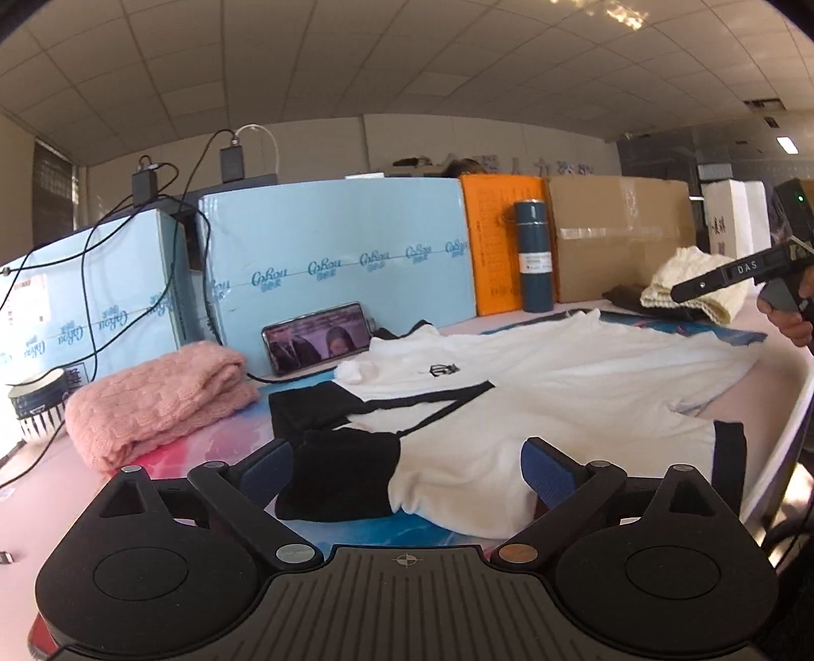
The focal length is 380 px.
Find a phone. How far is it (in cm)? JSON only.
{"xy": [316, 338], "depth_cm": 56.3}
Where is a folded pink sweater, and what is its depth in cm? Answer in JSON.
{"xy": [158, 402], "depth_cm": 31.9}
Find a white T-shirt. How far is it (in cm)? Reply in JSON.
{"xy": [550, 387], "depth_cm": 34.2}
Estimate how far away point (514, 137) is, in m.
4.68
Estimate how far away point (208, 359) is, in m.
0.38
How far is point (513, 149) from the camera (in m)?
4.71
